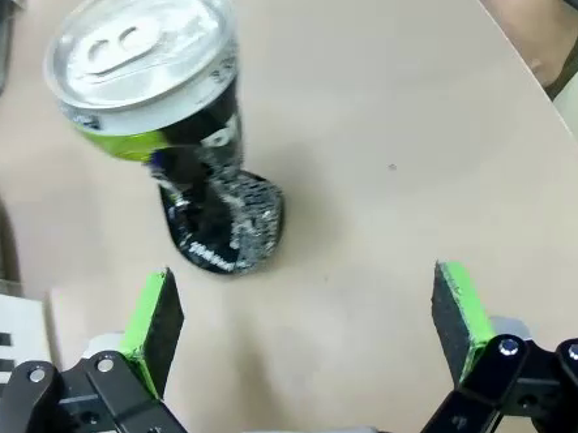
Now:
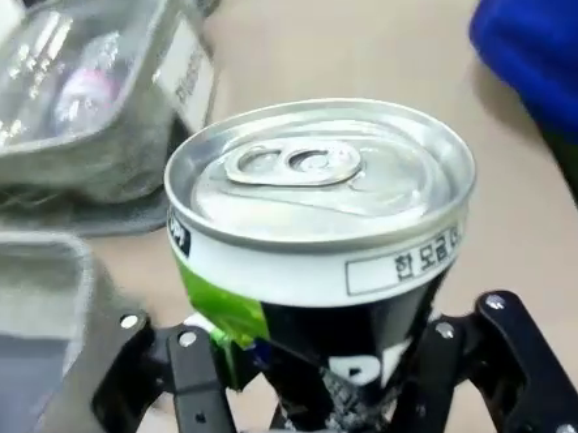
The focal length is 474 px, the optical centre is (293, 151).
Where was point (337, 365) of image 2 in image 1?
moved
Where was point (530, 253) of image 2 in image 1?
[395, 10]
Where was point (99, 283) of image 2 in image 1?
out of view
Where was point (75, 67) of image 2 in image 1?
out of view
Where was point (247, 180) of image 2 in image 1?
moved
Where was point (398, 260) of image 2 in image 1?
moved
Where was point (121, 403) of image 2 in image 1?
on the gripper
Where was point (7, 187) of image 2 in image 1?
out of view
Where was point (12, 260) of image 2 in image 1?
out of view
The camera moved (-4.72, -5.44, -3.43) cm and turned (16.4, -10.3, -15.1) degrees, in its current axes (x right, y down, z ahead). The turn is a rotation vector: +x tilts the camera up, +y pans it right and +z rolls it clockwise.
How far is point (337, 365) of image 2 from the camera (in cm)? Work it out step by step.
Same point in image 1: it moved, so can't triangulate
Estimated depth ≈ 8.7 cm
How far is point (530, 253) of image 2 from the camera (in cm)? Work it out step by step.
Same point in image 1: (395, 10)
Lens distortion: too large to triangulate
Estimated depth ≈ 30.0 cm
